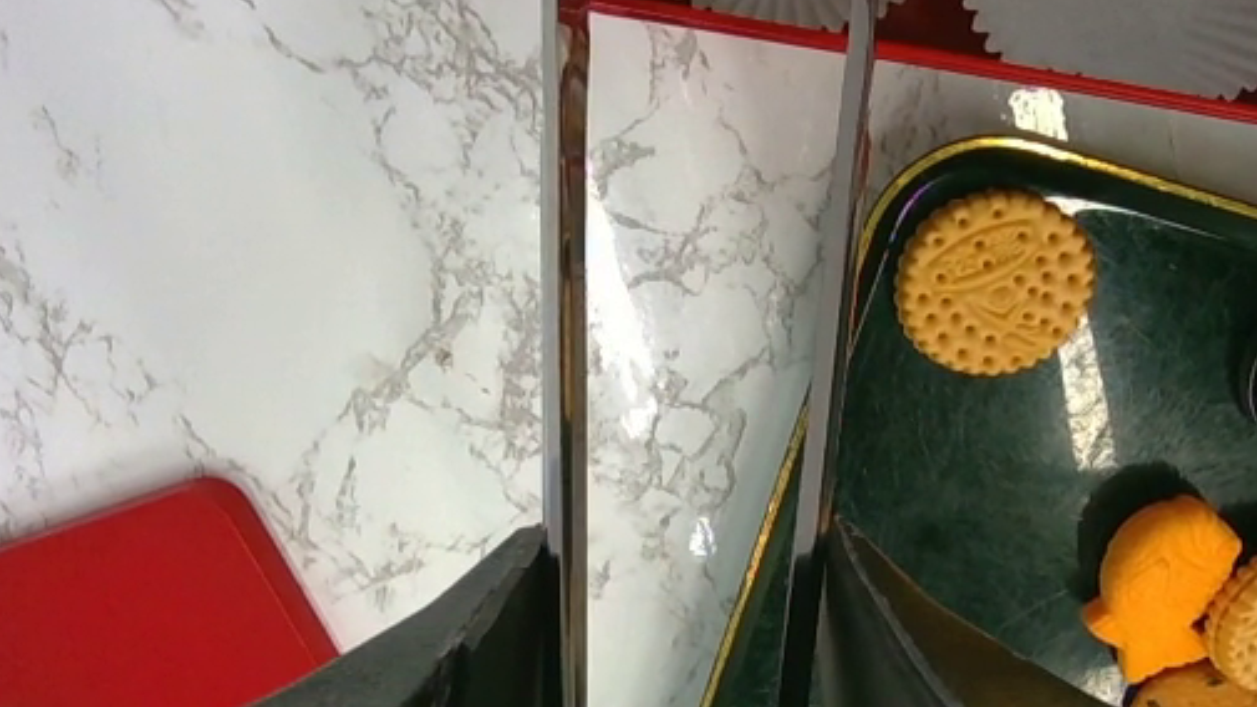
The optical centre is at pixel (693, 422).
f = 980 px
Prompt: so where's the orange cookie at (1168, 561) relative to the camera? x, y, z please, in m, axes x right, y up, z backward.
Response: (0.127, -0.037, -0.260)

